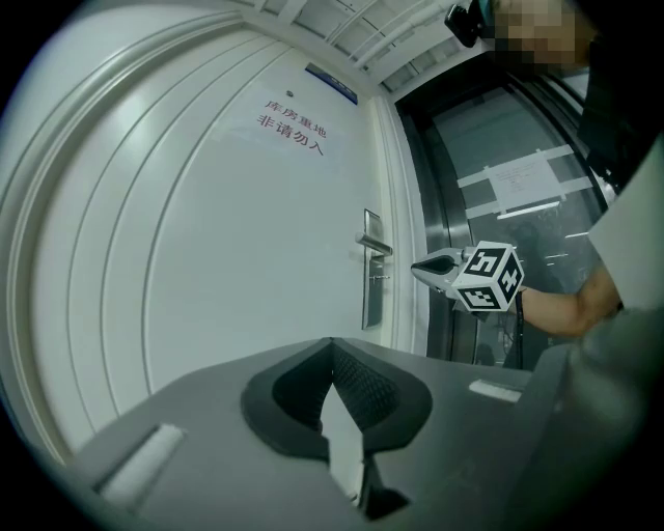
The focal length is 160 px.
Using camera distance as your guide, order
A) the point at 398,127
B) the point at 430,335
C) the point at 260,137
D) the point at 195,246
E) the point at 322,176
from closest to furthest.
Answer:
the point at 195,246 → the point at 260,137 → the point at 322,176 → the point at 430,335 → the point at 398,127

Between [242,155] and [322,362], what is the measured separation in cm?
35.6

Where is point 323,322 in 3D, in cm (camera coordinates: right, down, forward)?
(-1.9, 12.1, 30.5)

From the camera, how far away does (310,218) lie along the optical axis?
323mm

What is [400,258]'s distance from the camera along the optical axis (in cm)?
44.6

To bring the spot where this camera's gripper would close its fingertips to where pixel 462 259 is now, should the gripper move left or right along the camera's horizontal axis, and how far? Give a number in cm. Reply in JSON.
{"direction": "right", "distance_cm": 21.2}

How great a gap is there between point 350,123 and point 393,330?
2.364ft

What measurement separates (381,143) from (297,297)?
66.8 centimetres

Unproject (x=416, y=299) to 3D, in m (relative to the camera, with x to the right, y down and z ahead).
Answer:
(0.262, 0.115, 0.448)

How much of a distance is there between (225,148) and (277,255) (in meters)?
0.234

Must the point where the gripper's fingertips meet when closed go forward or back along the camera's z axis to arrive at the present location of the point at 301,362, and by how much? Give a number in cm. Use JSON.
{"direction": "back", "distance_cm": 3.7}

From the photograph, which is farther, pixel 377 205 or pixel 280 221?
pixel 377 205

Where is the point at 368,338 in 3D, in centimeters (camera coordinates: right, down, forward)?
(9.2, 19.6, 37.2)

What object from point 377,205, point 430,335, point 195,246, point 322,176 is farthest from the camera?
point 430,335

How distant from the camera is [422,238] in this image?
1.888 ft

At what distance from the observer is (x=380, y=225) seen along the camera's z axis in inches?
18.00

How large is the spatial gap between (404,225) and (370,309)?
29.0 centimetres

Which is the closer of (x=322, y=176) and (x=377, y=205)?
(x=322, y=176)

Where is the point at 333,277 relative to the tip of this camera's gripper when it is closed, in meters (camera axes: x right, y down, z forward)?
(-0.006, -0.021, 0.227)

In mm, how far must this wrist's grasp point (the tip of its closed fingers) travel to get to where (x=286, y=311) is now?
182

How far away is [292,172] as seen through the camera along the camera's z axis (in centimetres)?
30.7

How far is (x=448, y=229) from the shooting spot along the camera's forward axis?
2.048ft

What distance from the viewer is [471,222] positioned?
553 millimetres

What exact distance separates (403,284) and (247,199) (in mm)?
439

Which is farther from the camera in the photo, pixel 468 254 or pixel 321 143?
pixel 321 143

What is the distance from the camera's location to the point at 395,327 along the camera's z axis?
1.304ft

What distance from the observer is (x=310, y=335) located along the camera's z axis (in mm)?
283
